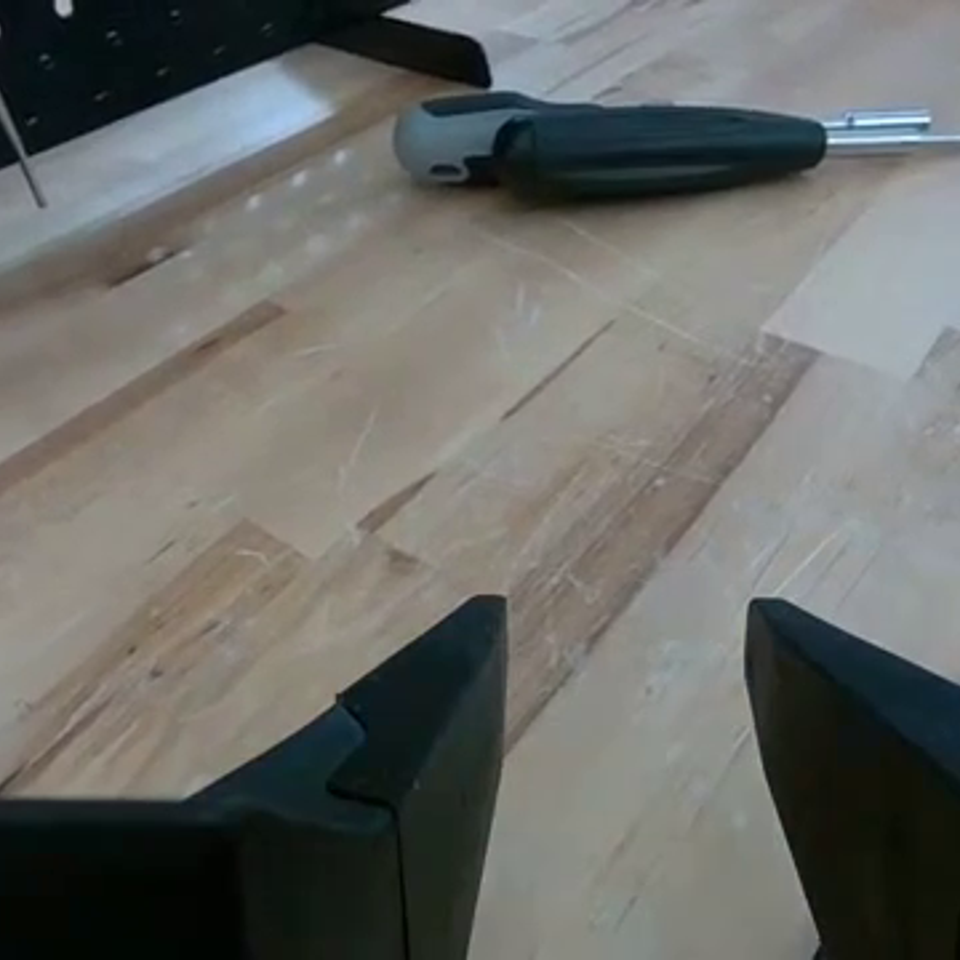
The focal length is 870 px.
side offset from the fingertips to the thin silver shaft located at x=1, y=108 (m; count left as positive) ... 0.183
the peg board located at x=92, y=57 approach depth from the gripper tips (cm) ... 22.6
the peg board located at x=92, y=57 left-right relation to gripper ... left
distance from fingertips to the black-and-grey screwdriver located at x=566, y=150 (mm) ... 216
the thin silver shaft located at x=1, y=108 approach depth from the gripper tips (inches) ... 7.8
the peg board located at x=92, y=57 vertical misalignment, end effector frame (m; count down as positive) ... -0.093
